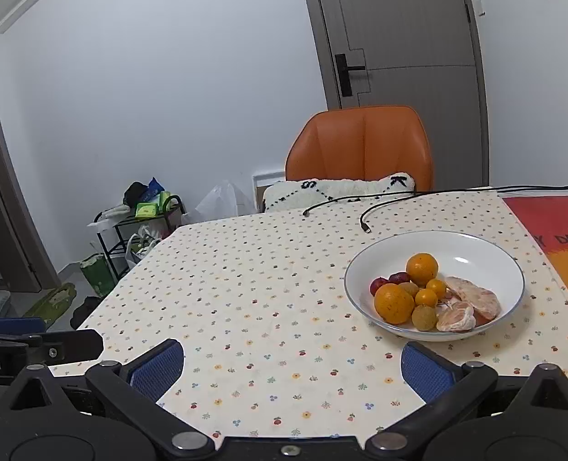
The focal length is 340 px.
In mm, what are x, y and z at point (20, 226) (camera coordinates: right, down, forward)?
(-2192, -94, 2222)

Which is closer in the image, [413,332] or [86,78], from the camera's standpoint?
[413,332]

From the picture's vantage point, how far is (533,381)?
0.210ft

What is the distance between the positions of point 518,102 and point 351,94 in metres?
0.863

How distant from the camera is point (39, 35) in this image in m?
1.735

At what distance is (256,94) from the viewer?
1792 millimetres

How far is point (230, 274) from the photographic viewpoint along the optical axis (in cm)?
52.6

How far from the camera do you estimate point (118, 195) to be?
2208mm

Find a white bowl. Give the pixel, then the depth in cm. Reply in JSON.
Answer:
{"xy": [491, 252], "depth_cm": 36.5}

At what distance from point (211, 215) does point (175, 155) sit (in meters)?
0.508

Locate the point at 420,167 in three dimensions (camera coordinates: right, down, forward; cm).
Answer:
(37.0, -17.8, 87.1)

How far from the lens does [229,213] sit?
1841mm

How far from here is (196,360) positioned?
13.95 inches

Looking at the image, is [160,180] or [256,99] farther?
[160,180]

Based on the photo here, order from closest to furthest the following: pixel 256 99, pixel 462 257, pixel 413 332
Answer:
pixel 413 332 → pixel 462 257 → pixel 256 99

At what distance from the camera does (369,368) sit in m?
0.296

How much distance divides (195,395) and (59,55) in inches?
101.39

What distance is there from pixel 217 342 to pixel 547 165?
133.5 cm
